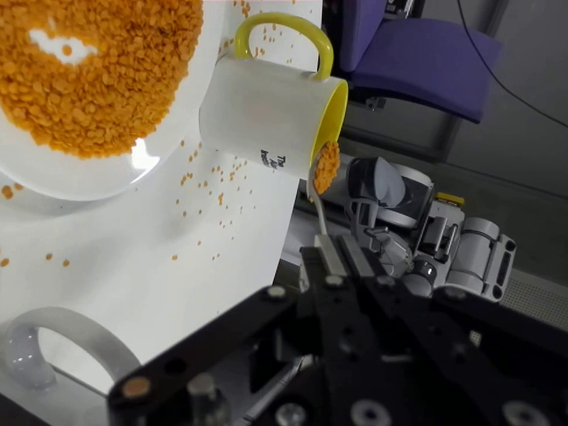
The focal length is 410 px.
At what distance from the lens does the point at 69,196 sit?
0.184 meters

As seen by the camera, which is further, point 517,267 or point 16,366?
point 517,267

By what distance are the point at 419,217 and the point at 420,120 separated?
1047mm

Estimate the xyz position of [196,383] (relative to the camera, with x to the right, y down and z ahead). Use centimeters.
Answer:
(-1.8, 3.6, 8.4)

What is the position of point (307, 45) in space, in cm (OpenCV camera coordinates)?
(2.8, -20.9, 50.8)

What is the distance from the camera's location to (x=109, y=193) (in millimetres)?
211

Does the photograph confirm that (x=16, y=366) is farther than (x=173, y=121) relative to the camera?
No

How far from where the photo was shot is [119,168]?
0.221 metres

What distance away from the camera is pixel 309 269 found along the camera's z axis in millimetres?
141

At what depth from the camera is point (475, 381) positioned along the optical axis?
0.266ft

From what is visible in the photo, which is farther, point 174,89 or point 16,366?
point 174,89

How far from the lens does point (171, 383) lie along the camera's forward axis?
84mm

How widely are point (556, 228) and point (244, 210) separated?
8.248ft

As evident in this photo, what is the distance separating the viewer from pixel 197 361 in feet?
0.296

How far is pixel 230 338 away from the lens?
0.327 ft

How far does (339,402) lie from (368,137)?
2754 mm

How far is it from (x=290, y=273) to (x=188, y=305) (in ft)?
6.939
